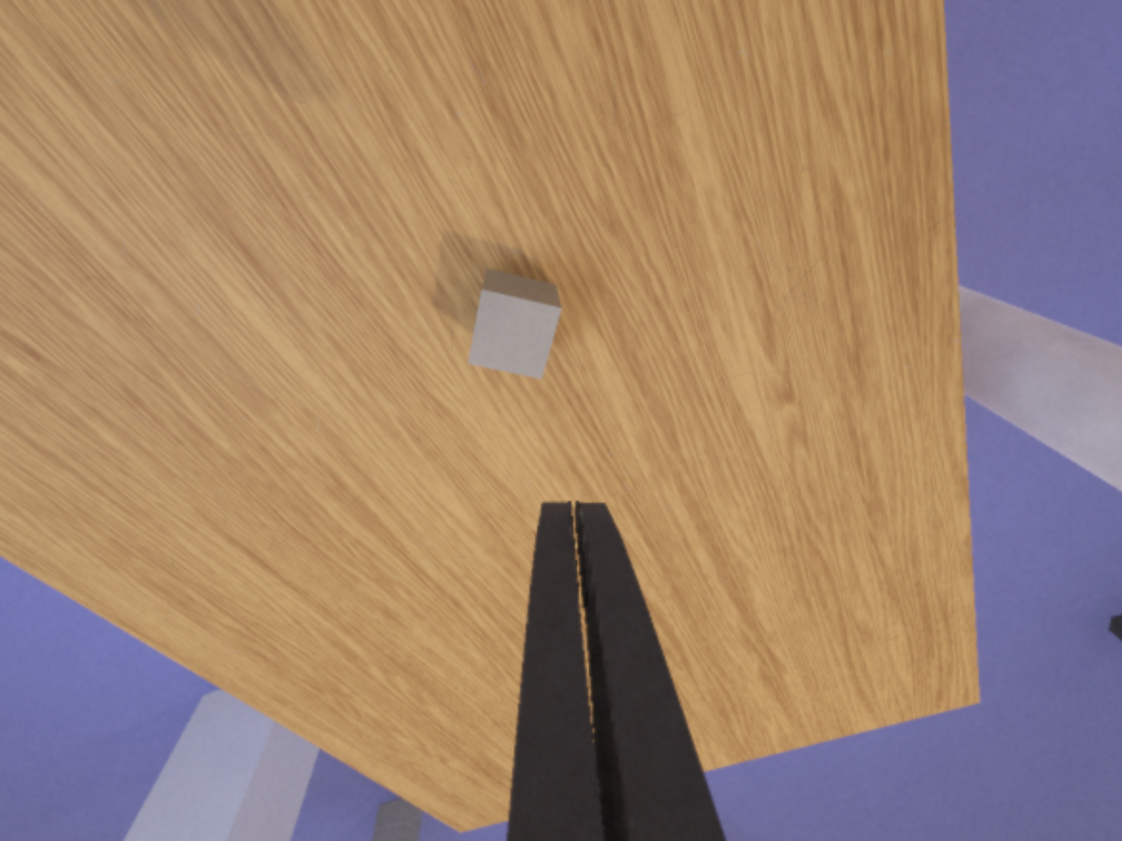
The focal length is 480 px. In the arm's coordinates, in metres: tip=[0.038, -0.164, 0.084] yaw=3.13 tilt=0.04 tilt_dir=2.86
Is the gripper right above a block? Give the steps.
Block: pixel (515, 323)
Spot straight below the gripper: (547, 322)
Error right in the picture ≈ -0.016 m
Error up in the picture ≈ 0.000 m
Picture right, in the arm's axes = (cos(yaw), sin(yaw)) = (cos(3.13), sin(3.13)) = (-1.000, 0.012)
Picture up, in the arm's axes = (-sin(yaw), cos(yaw)) = (-0.012, -1.000)
Move = error right × picture right + error up × picture up = -0.016 × (-1.000, 0.012) + 0.000 × (-0.012, -1.000) = (0.016, 0.000) m
New position = tip + move = (0.038, -0.164) + (0.016, 0.000) = (0.054, -0.164) m
Length of the move = √(0.016² + 0.000²) = 0.016 m
Lined up (within 0.02 m)? 0.016 < 0.02, so yes
